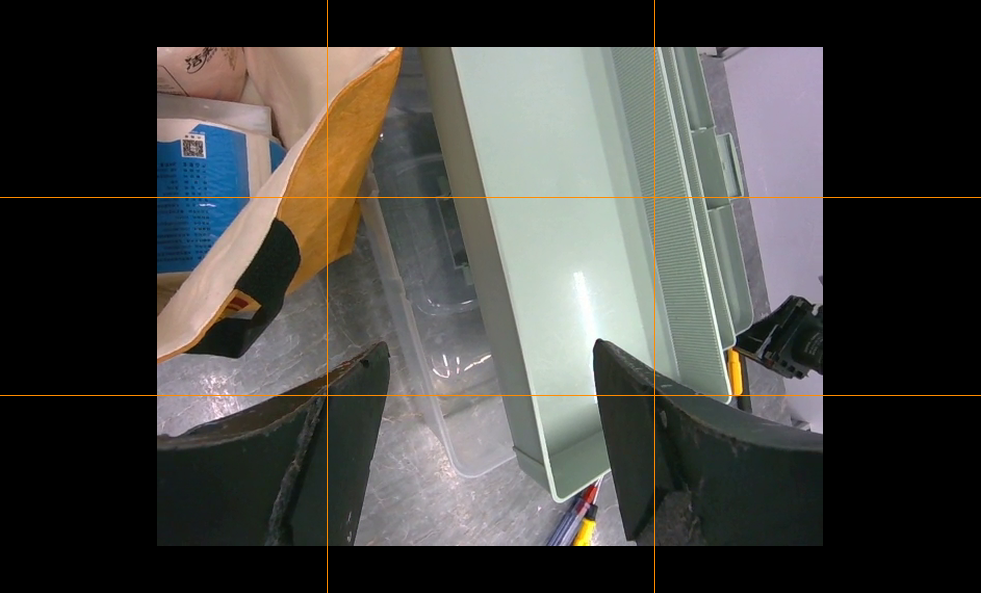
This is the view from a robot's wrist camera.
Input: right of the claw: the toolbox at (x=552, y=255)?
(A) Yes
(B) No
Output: A
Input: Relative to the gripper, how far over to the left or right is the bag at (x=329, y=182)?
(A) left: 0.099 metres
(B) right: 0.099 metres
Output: A
